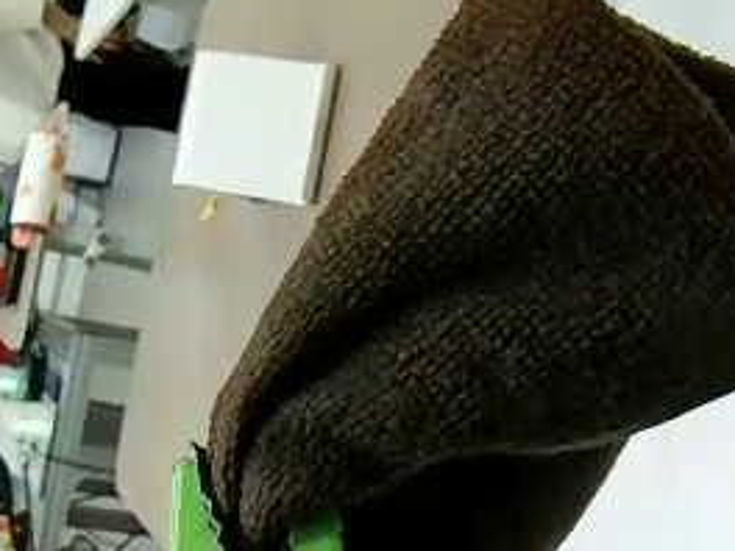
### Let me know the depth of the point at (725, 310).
About 12.1 cm.

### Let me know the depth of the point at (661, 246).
About 12.0 cm.

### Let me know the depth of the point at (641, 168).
About 11.8 cm.

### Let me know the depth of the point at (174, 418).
About 97.7 cm.

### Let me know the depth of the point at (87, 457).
About 235.5 cm.

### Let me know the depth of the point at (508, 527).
About 14.9 cm.

